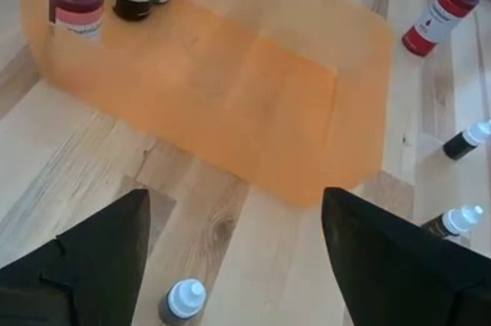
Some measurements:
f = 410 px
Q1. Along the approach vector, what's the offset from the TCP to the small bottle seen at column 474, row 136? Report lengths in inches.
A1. Looking down the gripper's axis, the fingertips are behind the small bottle seen at column 474, row 136 by 9.8 in.

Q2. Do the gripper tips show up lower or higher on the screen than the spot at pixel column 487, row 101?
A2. In the image, the gripper tips appear lower than the spot at pixel column 487, row 101.

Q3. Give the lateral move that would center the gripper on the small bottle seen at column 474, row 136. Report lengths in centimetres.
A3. The lateral move that lines the hand up with the small bottle seen at column 474, row 136 is 23.4 cm to the right.

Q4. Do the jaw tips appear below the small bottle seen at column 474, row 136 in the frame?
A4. Yes.

